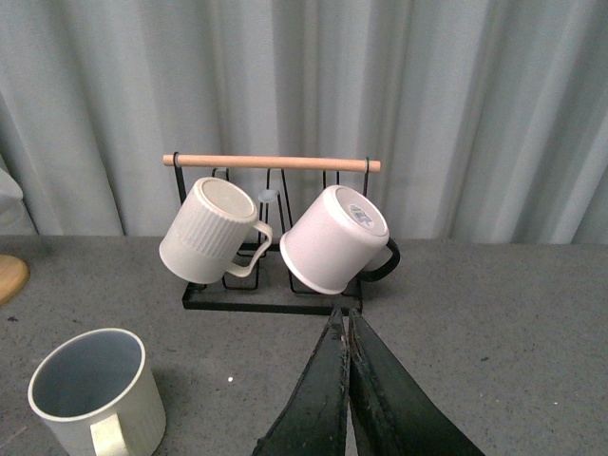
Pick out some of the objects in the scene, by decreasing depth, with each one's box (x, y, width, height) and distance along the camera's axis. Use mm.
1. gray curtain: [0, 0, 608, 243], 560 mm
2. round wooden object: [0, 256, 29, 49], 517 mm
3. black metal dish rack: [172, 152, 198, 163], 498 mm
4. round wooden object: [162, 155, 219, 18], 433 mm
5. white mug: [160, 178, 113, 106], 397 mm
6. white mug: [280, 185, 120, 109], 383 mm
7. white mug: [28, 329, 137, 127], 342 mm

